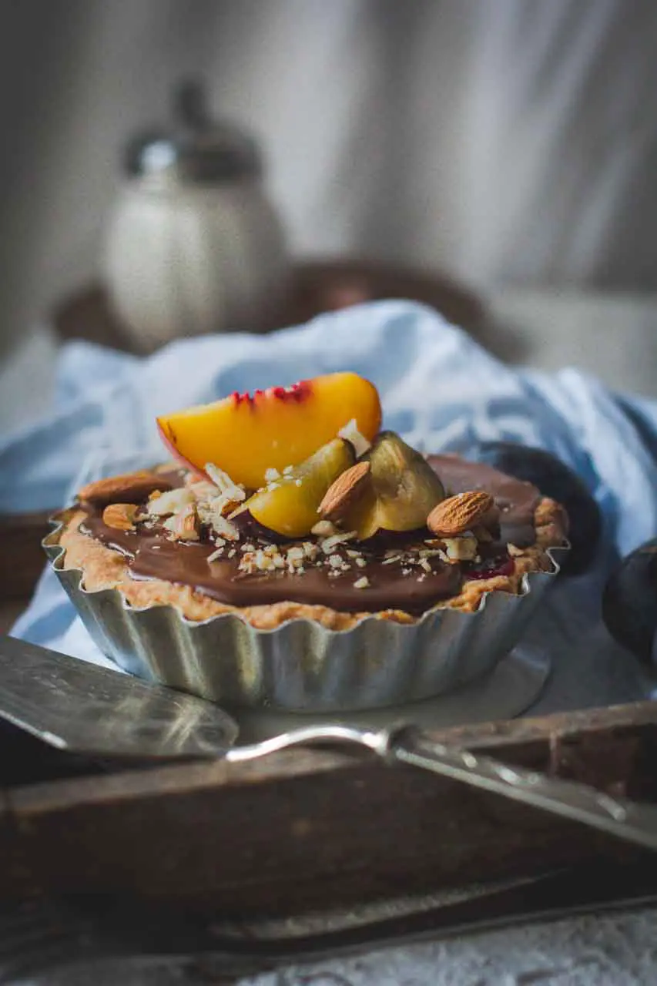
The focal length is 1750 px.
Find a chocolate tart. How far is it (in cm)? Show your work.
Position in the image: (309, 601)
Opposite edges: (76, 605), (545, 585)
Span in pixels = sqrt((545 - 76)**2 + (605 - 585)**2) = 469 px
Actual span ~ 11.3 cm
Depth = focal length * actual span / span in pixels = 1750 * 11.3 / 469 = 42.2 cm
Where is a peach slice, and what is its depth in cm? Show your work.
Position in the image: (271, 426)
Opposite edges: (169, 447), (378, 400)
Span in pixels = sqrt((378 - 169)**2 + (447 - 400)**2) = 214 px
Actual span ~ 5.4 cm
Depth = focal length * actual span / span in pixels = 1750 * 5.4 / 214 = 44.2 cm
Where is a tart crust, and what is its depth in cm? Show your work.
Position in the image: (271, 615)
Opposite edges: (66, 568), (551, 568)
Span in pixels = 551 - 66 = 485 px
Actual span ~ 11.7 cm
Depth = focal length * actual span / span in pixels = 1750 * 11.7 / 485 = 42.2 cm
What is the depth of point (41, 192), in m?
0.814
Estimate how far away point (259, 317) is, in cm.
72.4
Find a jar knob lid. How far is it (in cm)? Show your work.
Position in the image: (193, 144)
Opposite edges: (130, 138), (259, 150)
Span in pixels = sqrt((259 - 130)**2 + (150 - 138)**2) = 130 px
Actual span ~ 5.3 cm
Depth = focal length * actual span / span in pixels = 1750 * 5.3 / 130 = 71.3 cm
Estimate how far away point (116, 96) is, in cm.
80.1
